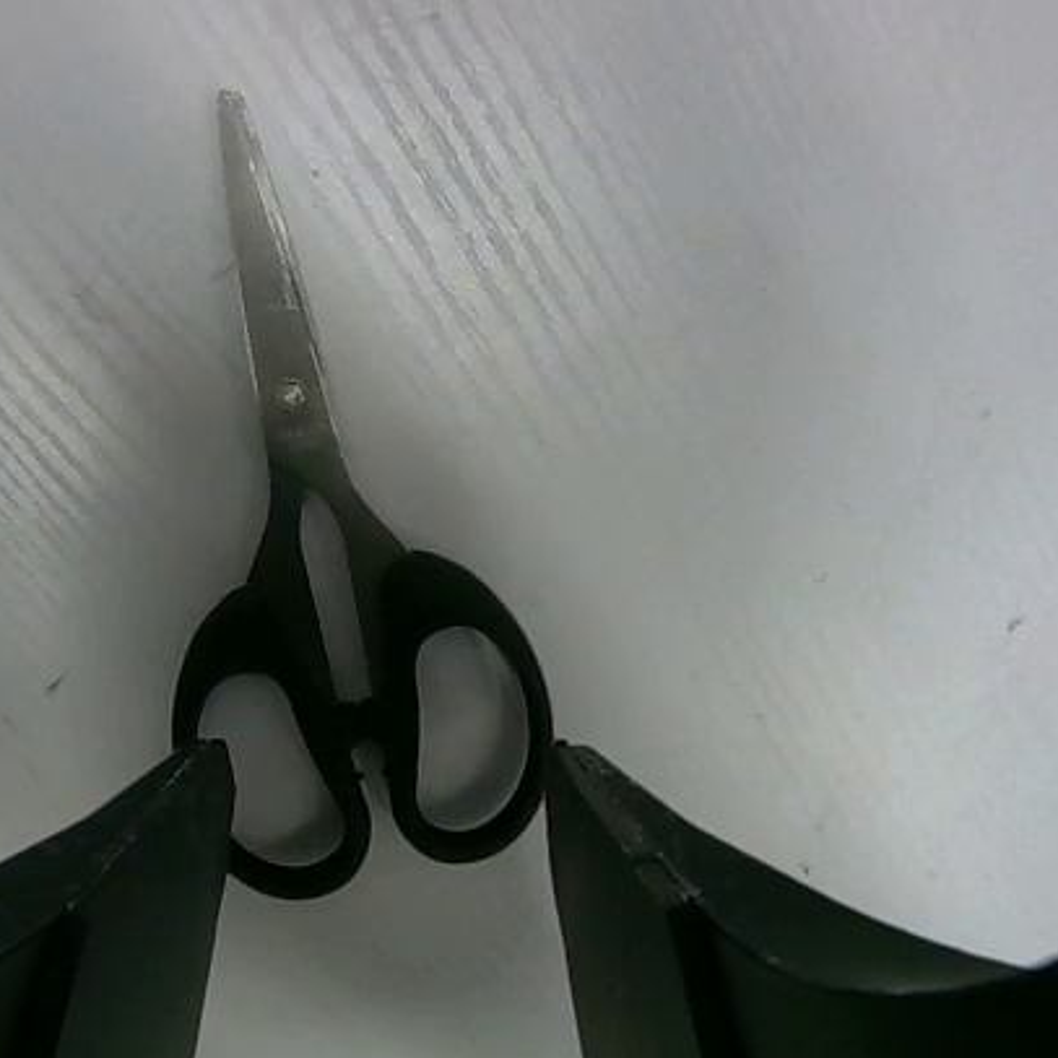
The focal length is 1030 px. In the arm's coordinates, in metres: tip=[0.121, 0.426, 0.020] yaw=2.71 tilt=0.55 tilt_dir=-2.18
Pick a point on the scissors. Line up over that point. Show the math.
Scissors: pixel (412, 596)
Spot straight below the gripper: (375, 725)
Gap right in the image ≈ 0.006 m
Gap up in the image ≈ 0.021 m
Image right, in the arm's axes = (cos(yaw), sin(yaw)) = (cos(2.71), sin(2.71)) = (-0.908, 0.418)
Image up, in the arm's axes = (-sin(yaw), cos(yaw)) = (-0.418, -0.908)
Move = gap right × image right + gap up × image up = 0.006 × (-0.908, 0.418) + 0.021 × (-0.418, -0.908) = (-0.014, -0.017) m
New position = tip + move = (0.121, 0.426) + (-0.014, -0.017) = (0.107, 0.409) m
Length of the move = √((-0.014)² + (-0.017)²) = 0.022 m
Lined up before the move (within 0.02 m)? 0.022 ≥ 0.02, so no
